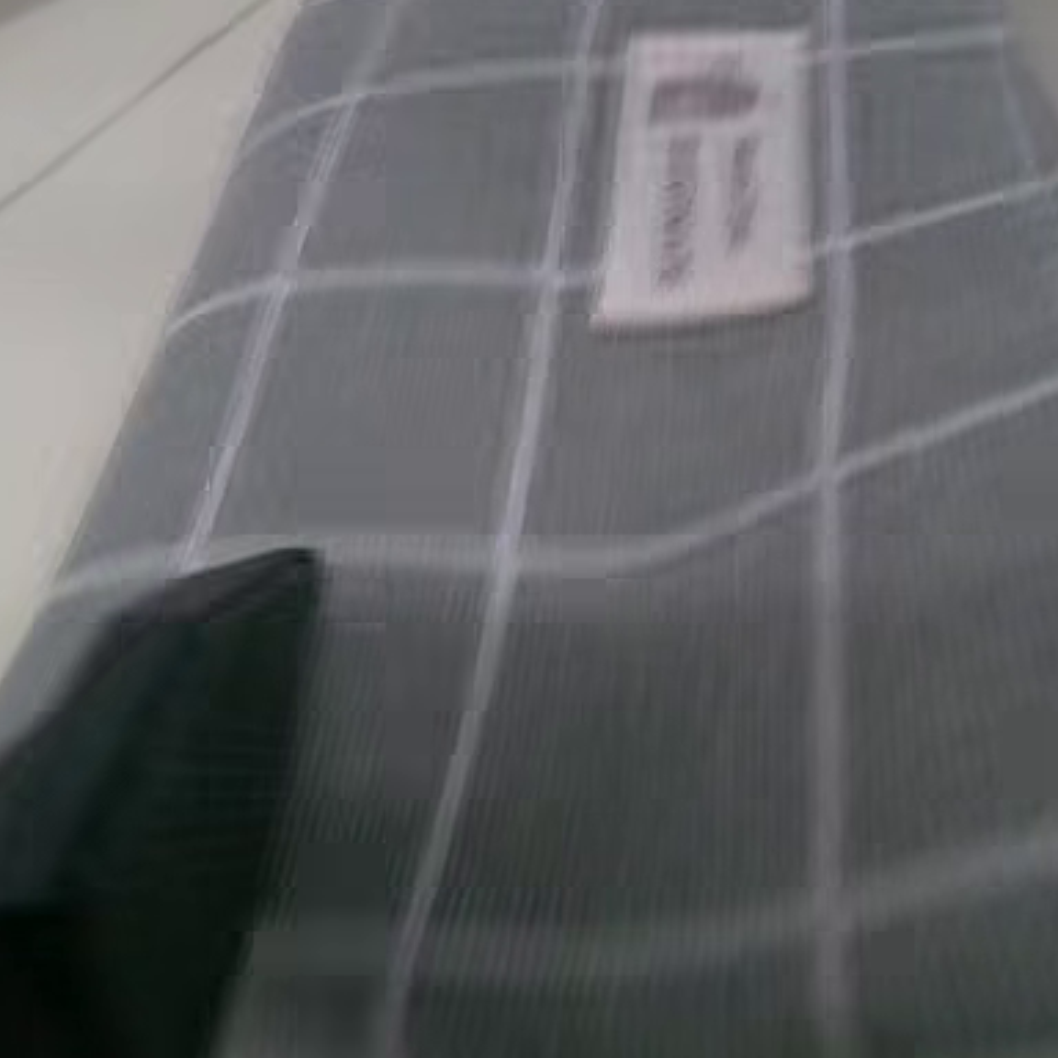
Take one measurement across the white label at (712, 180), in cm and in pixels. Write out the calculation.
Actual span ≈ 2.2 cm
Edges: (615, 180), (803, 180)
Span in the image = 803 - 615 = 188 px
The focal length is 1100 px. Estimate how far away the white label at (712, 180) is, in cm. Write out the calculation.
Depth = focal length * actual span / span in the image = 1100 * 2.2 / 188 = 12.9 cm
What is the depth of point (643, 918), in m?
0.08
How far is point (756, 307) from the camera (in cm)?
11.6
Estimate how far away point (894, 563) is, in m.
0.09
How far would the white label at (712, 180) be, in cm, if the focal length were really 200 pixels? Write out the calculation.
Depth = focal length * actual span / span in the image = 200 * 2.2 / 188 = 2.3 cm
